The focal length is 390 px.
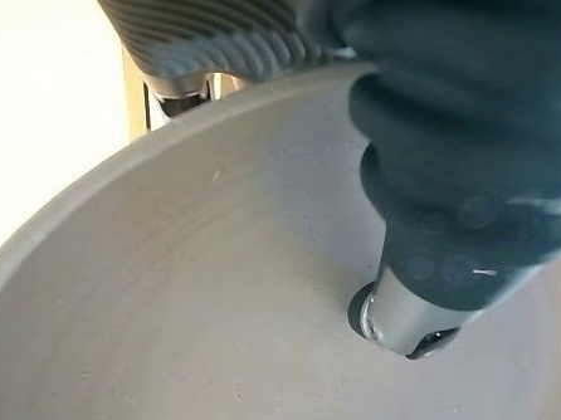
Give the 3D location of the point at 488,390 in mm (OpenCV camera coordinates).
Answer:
(84, 72, 147)

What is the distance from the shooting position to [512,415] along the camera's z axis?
0.150 m

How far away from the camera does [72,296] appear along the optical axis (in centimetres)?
8.7

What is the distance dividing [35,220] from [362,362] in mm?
104

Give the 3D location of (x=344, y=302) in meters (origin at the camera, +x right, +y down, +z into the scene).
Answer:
(0.020, 0.029, 0.121)

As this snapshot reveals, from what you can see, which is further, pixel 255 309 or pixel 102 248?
pixel 255 309

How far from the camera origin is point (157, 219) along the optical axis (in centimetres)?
8.7

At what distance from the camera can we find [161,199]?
0.084 metres

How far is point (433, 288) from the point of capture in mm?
80

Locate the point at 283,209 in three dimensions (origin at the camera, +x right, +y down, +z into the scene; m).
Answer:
(0.001, 0.000, 0.103)

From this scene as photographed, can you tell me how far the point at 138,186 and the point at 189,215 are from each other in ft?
0.052

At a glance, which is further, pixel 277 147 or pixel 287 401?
pixel 287 401

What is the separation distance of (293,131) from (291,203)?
0.075 ft

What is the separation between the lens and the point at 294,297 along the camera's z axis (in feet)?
0.384

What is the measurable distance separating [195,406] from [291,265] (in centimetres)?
5.4

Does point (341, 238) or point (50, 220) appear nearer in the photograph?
point (50, 220)

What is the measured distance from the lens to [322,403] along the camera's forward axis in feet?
0.422

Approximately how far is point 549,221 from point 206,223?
70 mm

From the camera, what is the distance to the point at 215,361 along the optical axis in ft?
0.383

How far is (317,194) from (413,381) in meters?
0.090

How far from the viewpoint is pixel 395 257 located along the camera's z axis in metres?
0.083
